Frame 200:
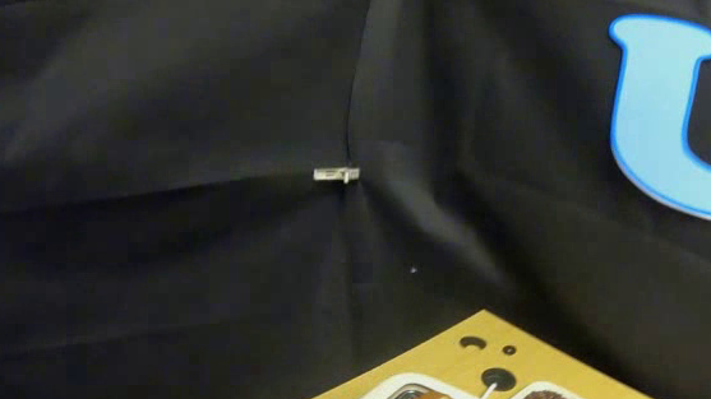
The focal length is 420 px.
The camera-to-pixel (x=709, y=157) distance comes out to 16.8 inches.
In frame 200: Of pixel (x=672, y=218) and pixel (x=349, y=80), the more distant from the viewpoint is pixel (x=349, y=80).
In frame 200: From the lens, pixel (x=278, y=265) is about 34.4 inches away.
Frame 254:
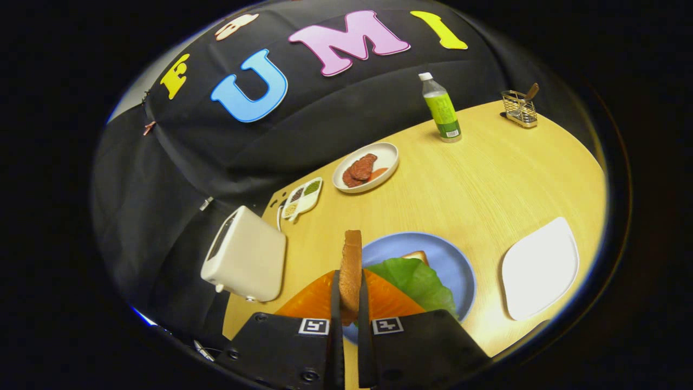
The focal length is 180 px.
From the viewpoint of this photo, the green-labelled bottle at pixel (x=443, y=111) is 12.6 inches away.
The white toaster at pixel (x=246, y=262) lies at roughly 11.3 inches from the camera.
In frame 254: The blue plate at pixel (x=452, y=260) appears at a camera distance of 7.7 inches.
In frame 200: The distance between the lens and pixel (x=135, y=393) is 27.2 inches.
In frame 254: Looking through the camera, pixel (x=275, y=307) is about 11.6 inches away.
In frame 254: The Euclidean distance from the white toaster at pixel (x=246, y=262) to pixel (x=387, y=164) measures 17.1 inches.
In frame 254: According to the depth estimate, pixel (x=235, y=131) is 23.5 inches from the camera.
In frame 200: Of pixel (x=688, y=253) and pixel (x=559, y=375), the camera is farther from pixel (x=559, y=375).
